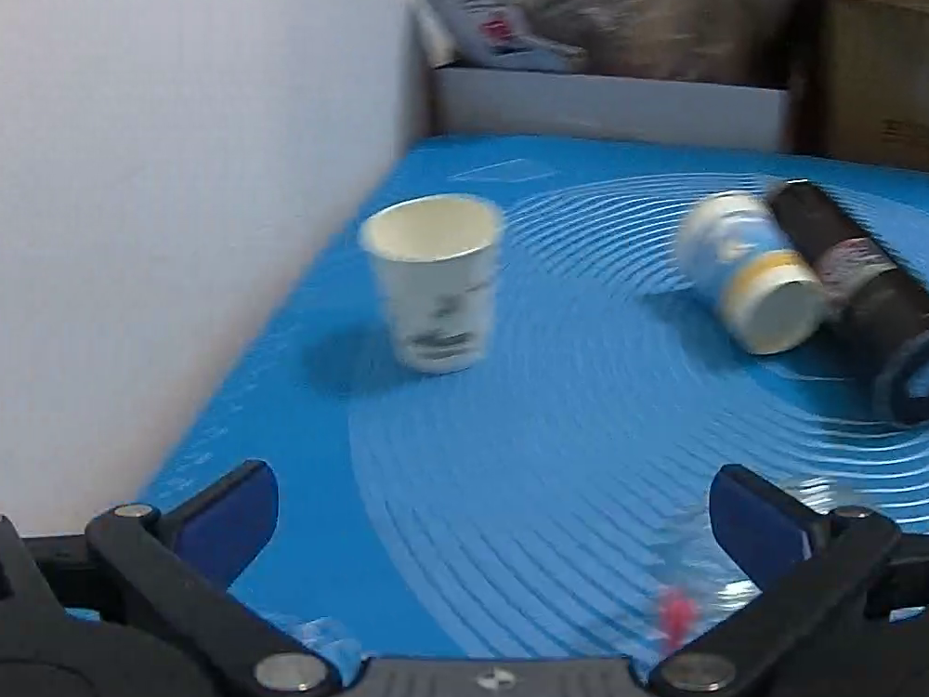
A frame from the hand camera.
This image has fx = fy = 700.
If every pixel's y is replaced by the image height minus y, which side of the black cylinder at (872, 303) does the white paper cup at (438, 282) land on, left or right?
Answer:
Left
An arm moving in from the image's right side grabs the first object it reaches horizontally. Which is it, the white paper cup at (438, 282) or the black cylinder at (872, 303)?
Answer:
The black cylinder
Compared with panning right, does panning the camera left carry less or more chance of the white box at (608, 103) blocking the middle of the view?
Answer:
Less
